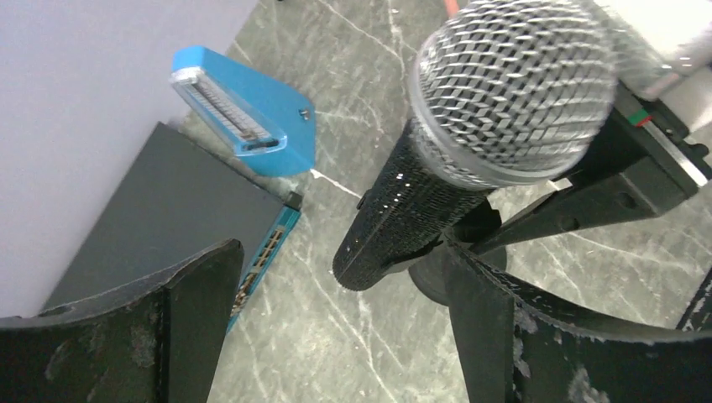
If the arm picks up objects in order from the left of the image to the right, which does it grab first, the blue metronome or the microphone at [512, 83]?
The blue metronome.
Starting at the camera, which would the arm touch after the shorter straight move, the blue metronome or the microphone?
The microphone.
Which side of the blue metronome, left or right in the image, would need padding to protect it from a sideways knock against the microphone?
Right.
